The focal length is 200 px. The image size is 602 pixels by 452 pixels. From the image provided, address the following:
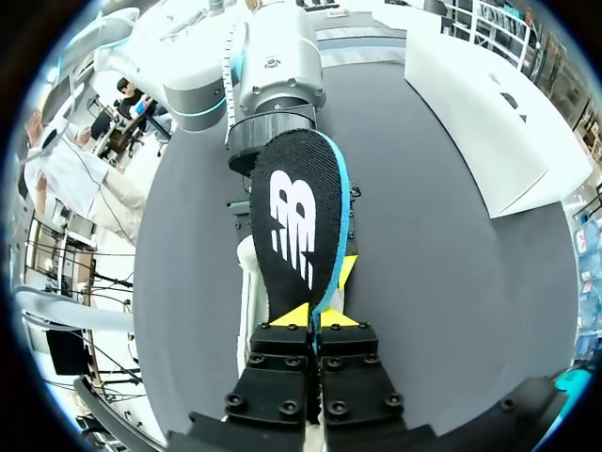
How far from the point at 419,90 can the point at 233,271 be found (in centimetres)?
48.4

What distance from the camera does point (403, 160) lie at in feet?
0.84

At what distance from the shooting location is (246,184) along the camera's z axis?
29.4 centimetres

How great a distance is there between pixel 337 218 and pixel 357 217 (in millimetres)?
162

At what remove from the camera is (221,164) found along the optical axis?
32.9 cm

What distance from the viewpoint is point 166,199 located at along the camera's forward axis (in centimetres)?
33.9

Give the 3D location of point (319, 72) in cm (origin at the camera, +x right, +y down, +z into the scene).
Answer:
(0.4, -16.7, 15.9)

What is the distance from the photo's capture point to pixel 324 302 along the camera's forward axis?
10.0 centimetres

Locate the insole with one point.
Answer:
(296, 226)

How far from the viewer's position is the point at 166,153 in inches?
16.39

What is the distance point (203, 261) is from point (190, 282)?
0.04 m

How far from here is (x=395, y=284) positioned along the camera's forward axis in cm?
20.6

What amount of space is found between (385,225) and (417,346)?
5.98 inches

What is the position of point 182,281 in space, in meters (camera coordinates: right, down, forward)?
(-0.217, 0.080, 0.261)

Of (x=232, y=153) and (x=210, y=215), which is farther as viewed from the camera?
(x=210, y=215)

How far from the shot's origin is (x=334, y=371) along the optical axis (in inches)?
2.46

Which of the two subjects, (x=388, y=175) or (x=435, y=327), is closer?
(x=435, y=327)

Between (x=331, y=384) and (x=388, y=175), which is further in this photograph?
(x=388, y=175)
